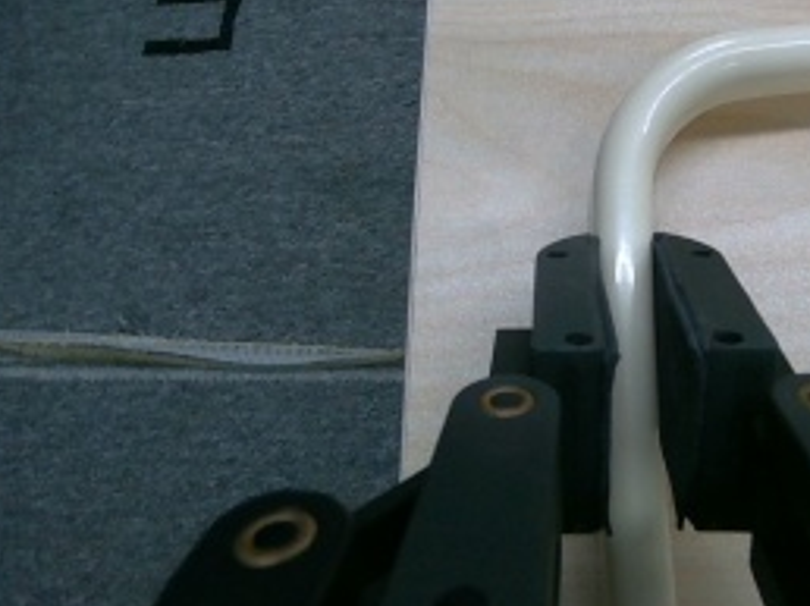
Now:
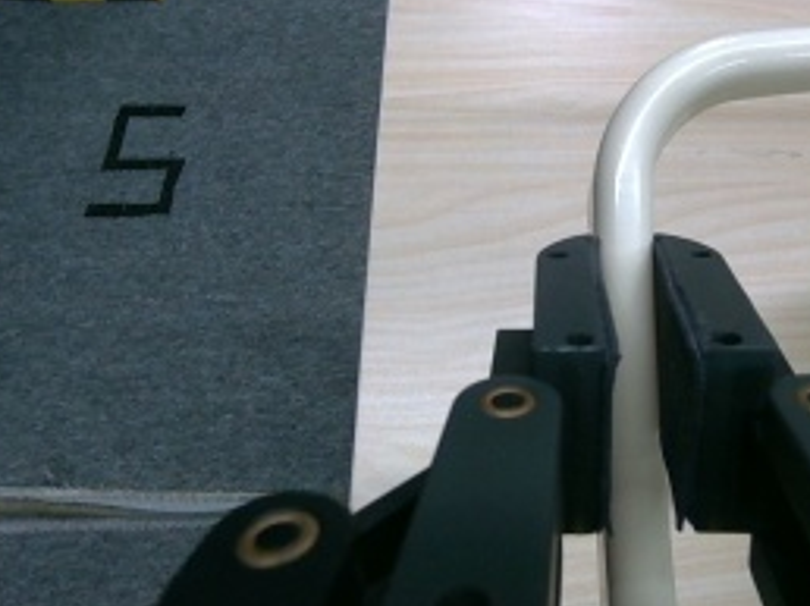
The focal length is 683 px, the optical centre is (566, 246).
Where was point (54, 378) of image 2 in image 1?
[123, 224]
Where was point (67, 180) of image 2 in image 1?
[123, 16]
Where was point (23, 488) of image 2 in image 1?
[100, 335]
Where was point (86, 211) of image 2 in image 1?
[144, 49]
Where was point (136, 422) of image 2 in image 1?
[207, 270]
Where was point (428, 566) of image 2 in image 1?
on the gripper
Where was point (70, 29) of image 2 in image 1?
out of view
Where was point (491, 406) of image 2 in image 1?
on the gripper
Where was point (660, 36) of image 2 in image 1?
out of view
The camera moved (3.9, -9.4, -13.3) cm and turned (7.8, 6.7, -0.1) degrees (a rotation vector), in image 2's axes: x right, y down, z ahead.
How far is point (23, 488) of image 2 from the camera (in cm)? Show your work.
Same point in image 1: (100, 335)
Lens distortion: small
Without the rotation = (100, 335) rotated by (-7.8, -6.7, 0.1) degrees = (-45, 445)
Parallax in x = -45 - 23 = -68 px
Pixels from centre = -45 - 566 = -611 px
Depth = (focal length * move right - pixels from centre * move ahead) / parallax = (683 * 3.9 - (-611) * (-13.3)) / (-68) = (2663.7 - 8126.3) / (-68) = -5462.6 / (-68) = 80.3 cm
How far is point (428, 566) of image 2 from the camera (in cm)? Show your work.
Same point in image 1: it moves with the camera, so can't triangulate
Estimated depth: about 5.0 cm
